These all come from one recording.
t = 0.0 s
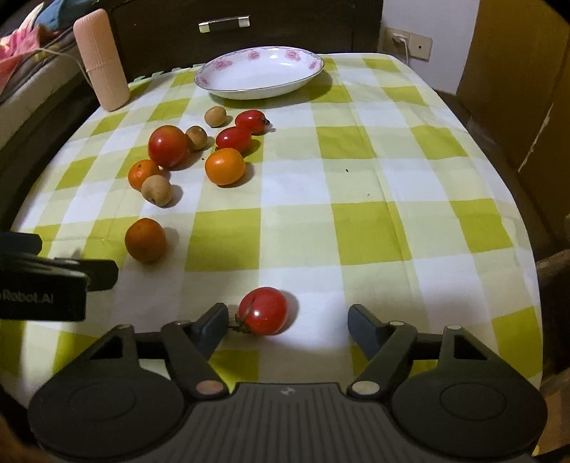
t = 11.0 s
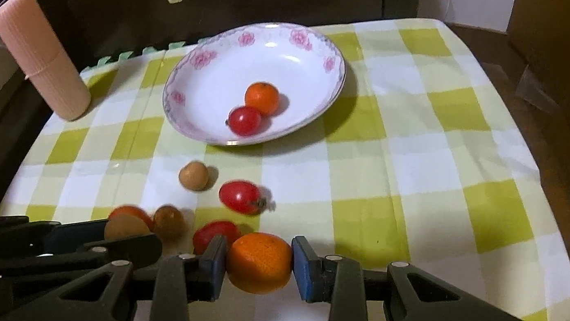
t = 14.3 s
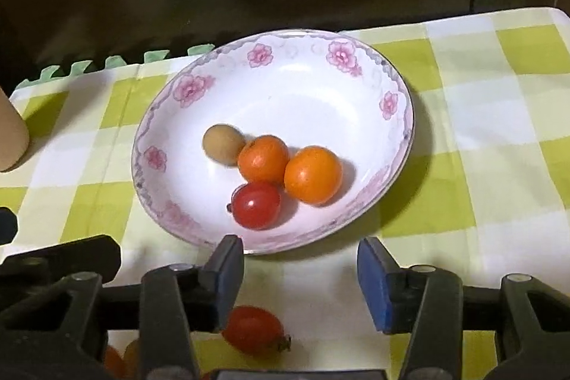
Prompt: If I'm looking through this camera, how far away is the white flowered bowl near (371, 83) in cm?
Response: 29.5 centimeters from the camera.

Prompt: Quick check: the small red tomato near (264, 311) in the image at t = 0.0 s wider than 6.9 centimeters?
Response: No.

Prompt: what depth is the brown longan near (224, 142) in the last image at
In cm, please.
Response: Its depth is about 27.6 centimeters.

